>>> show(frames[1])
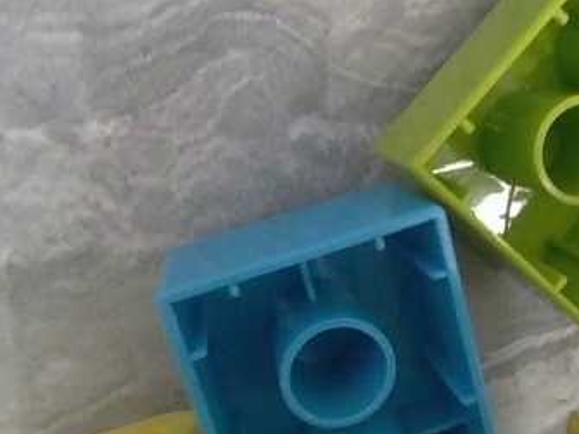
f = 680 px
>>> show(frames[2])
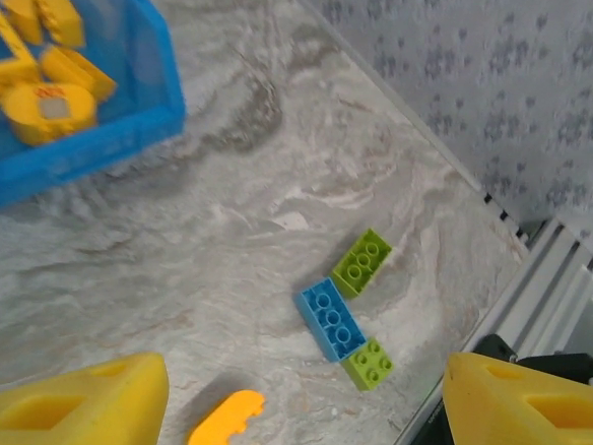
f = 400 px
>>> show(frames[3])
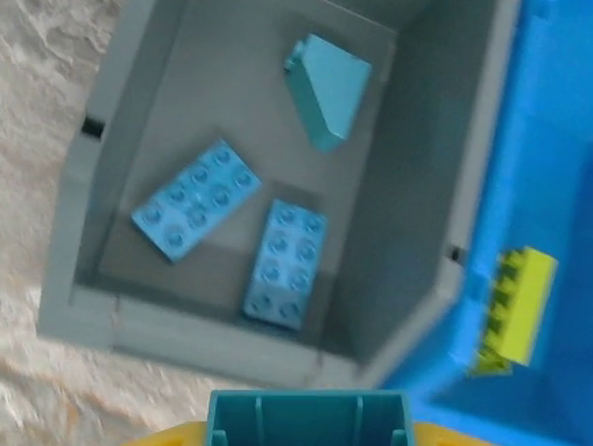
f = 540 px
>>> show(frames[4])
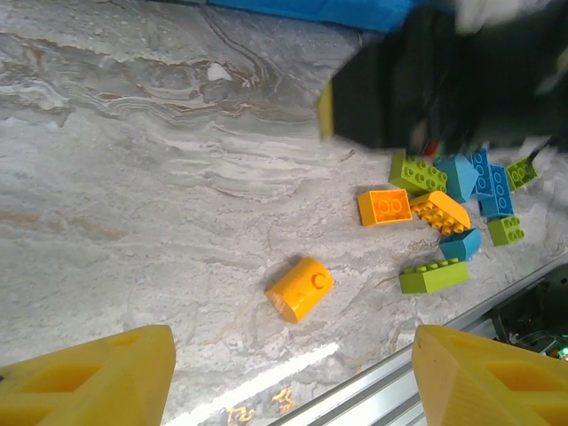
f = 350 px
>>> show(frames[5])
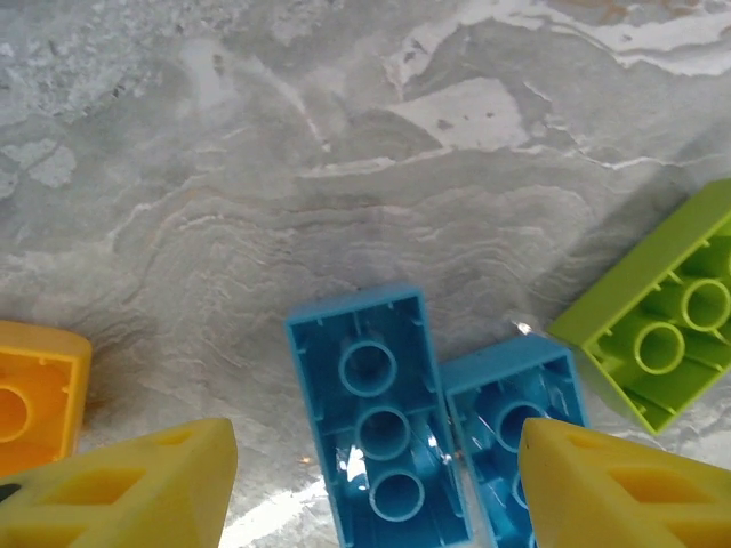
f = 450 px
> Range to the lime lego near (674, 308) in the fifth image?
Estimated at 4 inches.
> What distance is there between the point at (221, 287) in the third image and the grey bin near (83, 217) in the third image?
I get 5 inches.
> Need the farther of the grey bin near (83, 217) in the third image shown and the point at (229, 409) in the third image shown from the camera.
The grey bin near (83, 217) in the third image shown is more distant.
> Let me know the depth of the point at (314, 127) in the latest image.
About 5 inches from the camera.
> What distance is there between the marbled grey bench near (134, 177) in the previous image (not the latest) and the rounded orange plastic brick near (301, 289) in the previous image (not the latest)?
Estimated: 6 inches.
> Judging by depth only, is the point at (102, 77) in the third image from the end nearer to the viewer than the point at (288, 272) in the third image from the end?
yep
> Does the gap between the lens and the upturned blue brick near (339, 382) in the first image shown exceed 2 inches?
yep
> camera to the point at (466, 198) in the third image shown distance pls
Depth: 8 inches.
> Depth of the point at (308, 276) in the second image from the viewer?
About 14 inches.
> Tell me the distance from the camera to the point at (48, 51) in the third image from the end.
Roughly 11 inches from the viewpoint.
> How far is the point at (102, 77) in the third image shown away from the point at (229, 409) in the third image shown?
It's about 5 inches.
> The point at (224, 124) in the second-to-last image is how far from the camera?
About 12 inches.
